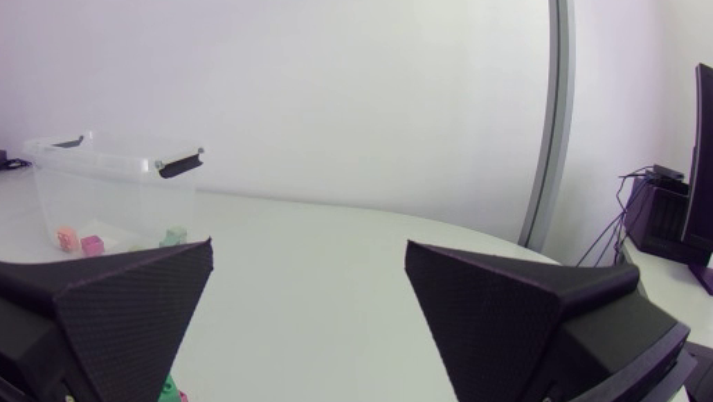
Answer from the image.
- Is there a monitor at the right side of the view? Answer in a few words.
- Yes, at the right edge.
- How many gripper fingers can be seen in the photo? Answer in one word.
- Two
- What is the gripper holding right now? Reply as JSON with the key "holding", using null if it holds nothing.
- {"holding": null}
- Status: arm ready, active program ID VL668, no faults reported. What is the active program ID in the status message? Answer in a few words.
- VL668
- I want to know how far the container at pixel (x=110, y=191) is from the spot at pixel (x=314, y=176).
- 0.542 meters.
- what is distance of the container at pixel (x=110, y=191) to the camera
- 0.300 meters.
